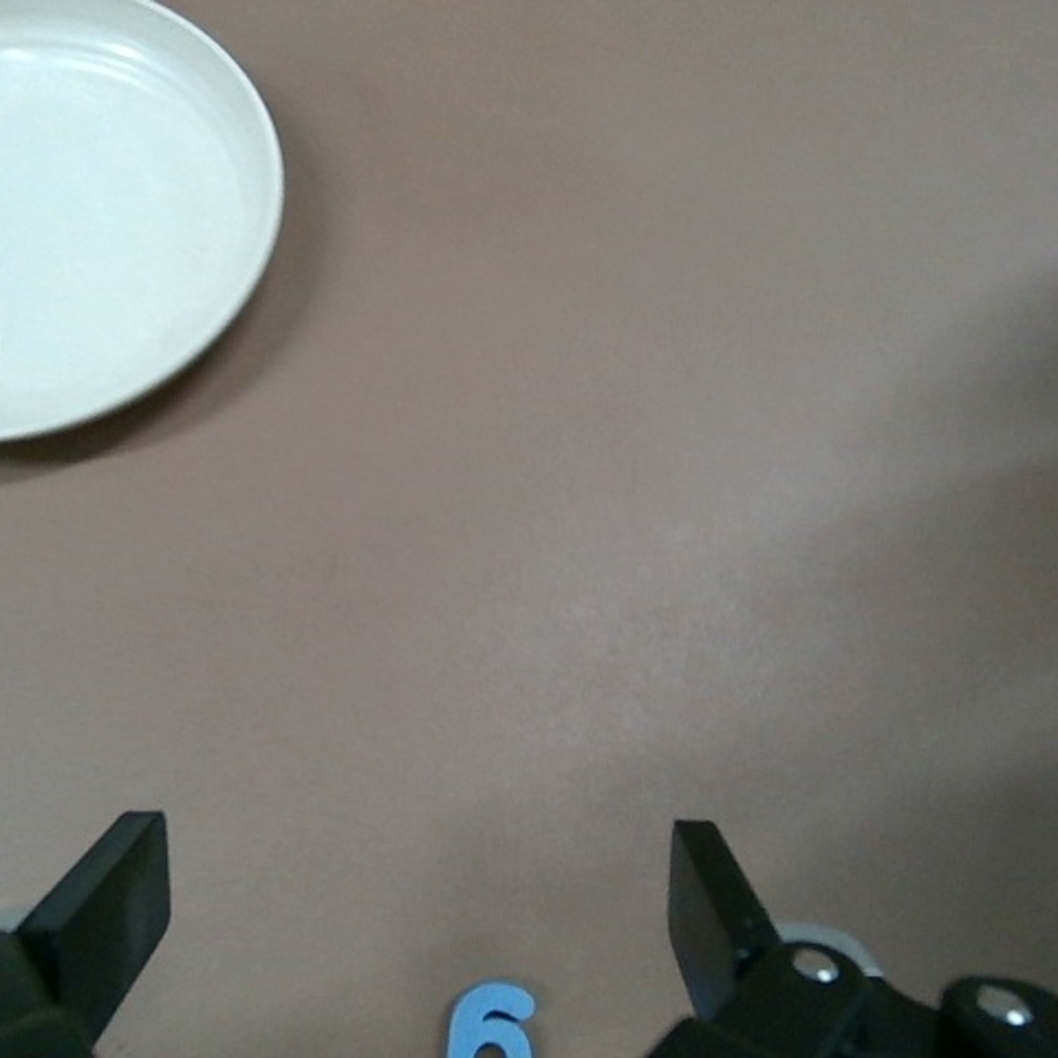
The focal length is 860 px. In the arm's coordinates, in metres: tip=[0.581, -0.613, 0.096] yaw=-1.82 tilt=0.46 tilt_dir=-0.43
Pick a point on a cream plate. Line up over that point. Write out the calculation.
Cream plate: at (23, 192)
Going straight down, the gripper lands at: (414, 863)
Offset right in the image ≈ -0.148 m
Offset up in the image ≈ 0.239 m
Image right, in the arm's axes = (cos(yaw), sin(yaw)) = (cos(-1.82), sin(-1.82)) = (-0.247, -0.969)
Image up, in the arm's axes = (-sin(yaw), cos(yaw)) = (0.969, -0.247)
Move = offset right × image right + offset up × image up = -0.148 × (-0.247, -0.969) + 0.239 × (0.969, -0.247) = (0.268, 0.084) m
Target = tip + move = (0.581, -0.613) + (0.268, 0.084) = (0.849, -0.529) m
Length of the move = √(0.268² + 0.084²) = 0.281 m
Lined up to begin with (within 0.02 m)? 0.281 ≥ 0.02, so no
